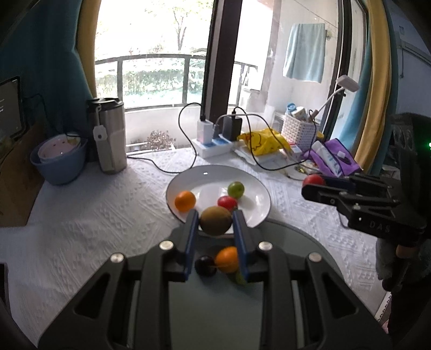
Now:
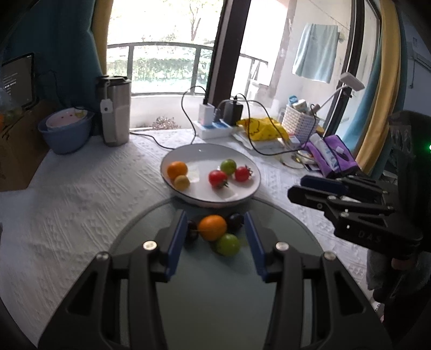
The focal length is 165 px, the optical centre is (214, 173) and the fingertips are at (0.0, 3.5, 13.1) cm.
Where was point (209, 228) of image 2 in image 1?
[227, 261]
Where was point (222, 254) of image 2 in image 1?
[242, 285]
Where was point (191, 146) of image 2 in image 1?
[195, 169]
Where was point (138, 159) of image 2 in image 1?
[140, 187]
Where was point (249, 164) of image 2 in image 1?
[255, 184]
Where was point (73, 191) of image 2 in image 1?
[76, 228]
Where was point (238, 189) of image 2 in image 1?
[249, 213]
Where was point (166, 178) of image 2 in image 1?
[174, 210]
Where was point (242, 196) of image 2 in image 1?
[255, 222]
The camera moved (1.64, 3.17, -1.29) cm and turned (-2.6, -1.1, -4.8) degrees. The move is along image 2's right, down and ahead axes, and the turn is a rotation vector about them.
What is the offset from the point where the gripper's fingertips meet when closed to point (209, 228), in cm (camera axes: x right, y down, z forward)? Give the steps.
In image 1: (227, 261)
Lens distortion: too large to triangulate
Estimated depth: about 19.2 cm
Right of the camera: about -0.6 cm
Down from the camera: about 6.6 cm
From the fingertips = (right, down, depth) - fingertips = (-0.6, 6.6, 19.2) - (0.0, 3.5, 13.1) = (-0.6, 3.1, 6.1) cm
Is that point where the fingertips would close? no
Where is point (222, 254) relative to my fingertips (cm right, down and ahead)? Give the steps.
In image 1: (242, 285)
Lens distortion: too large to triangulate
Estimated depth: about 18.1 cm
Right of the camera: about 1.1 cm
Down from the camera: about 9.7 cm
From the fingertips = (right, down, depth) - fingertips = (1.1, 9.7, 18.1) - (0.0, 3.5, 13.1) = (1.1, 6.2, 5.0) cm
Is that point where the fingertips would close? no
